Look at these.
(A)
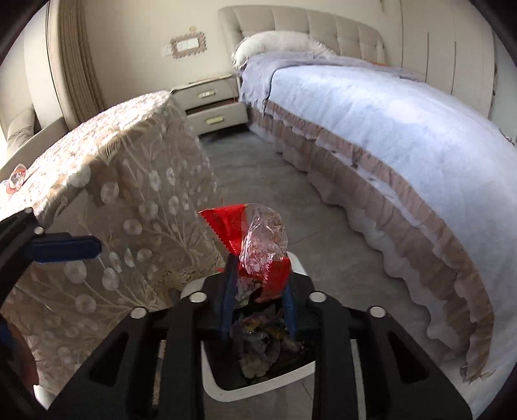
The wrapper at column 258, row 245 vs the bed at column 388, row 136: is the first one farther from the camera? no
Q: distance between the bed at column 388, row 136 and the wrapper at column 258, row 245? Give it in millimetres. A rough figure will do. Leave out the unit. 469
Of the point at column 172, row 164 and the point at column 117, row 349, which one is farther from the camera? point at column 172, row 164
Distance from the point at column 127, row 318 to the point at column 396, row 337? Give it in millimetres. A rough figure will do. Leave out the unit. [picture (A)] 101
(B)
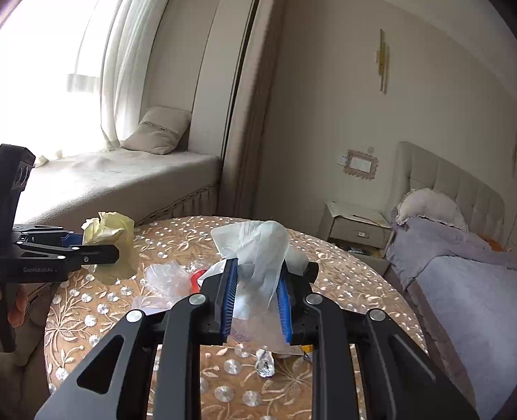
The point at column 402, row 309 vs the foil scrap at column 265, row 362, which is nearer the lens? foil scrap at column 265, row 362
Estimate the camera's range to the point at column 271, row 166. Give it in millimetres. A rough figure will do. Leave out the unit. 1584
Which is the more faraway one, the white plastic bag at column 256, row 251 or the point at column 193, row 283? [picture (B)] point at column 193, row 283
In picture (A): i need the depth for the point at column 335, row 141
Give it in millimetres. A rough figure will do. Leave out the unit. 581
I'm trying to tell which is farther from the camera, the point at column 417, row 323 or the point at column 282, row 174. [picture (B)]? point at column 282, row 174
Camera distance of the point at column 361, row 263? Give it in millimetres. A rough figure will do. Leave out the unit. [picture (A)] 586
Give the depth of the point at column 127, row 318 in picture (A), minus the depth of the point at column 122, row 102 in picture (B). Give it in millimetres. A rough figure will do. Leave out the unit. -976
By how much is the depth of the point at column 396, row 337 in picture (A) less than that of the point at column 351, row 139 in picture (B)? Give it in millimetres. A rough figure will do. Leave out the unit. 1370
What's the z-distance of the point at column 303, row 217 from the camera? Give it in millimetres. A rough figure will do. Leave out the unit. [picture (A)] 762
